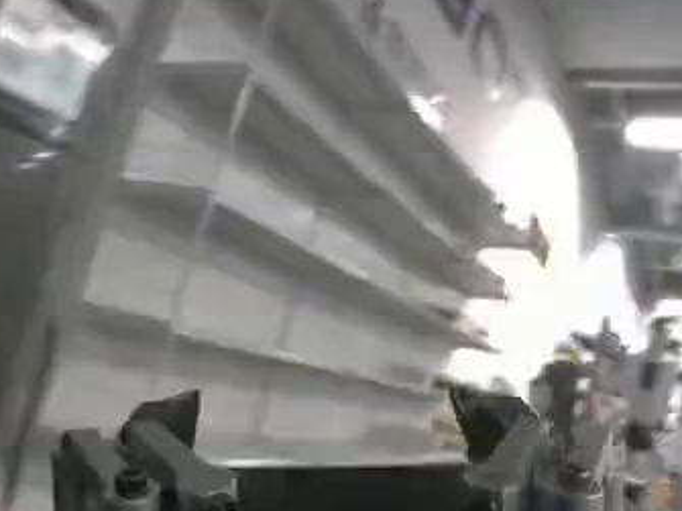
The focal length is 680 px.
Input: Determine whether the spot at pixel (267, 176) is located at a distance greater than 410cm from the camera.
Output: No.
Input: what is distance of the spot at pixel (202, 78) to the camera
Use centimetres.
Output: 174.8cm.
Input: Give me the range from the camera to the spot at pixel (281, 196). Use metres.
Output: 2.654m.
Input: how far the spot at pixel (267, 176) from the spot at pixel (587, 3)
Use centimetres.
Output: 361.6cm.
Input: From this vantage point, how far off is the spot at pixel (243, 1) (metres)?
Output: 2.008m.
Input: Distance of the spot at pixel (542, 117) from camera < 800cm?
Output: Yes.
